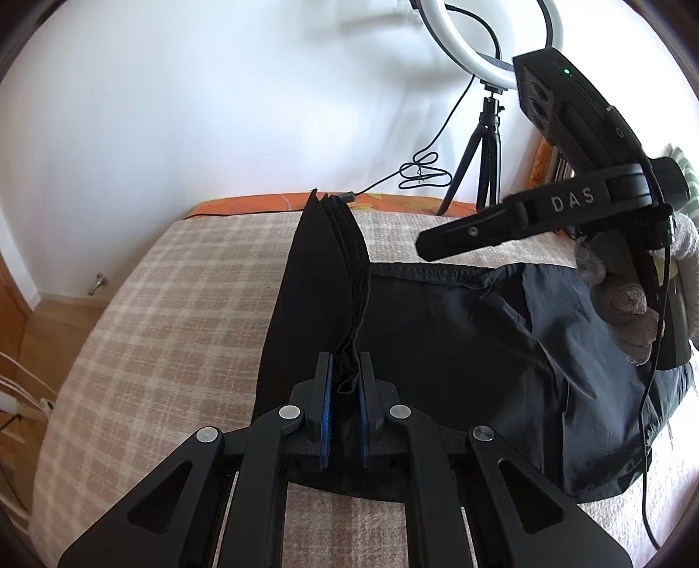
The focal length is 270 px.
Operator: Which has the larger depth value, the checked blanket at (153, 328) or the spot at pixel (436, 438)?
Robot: The checked blanket at (153, 328) is further away.
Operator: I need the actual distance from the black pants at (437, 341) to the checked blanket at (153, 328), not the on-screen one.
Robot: Straight line: 10.6 inches.
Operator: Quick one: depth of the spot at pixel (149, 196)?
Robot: The spot at pixel (149, 196) sits about 18.3 inches away.
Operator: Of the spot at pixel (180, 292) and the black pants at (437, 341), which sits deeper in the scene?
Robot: Probably the spot at pixel (180, 292).
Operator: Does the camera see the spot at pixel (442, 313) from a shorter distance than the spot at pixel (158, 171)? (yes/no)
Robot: yes
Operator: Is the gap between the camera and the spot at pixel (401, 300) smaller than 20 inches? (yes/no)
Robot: yes
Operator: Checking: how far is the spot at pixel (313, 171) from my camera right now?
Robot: 17.7 inches from the camera.
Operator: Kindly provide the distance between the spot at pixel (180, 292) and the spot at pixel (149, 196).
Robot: Estimated: 15.6 inches.
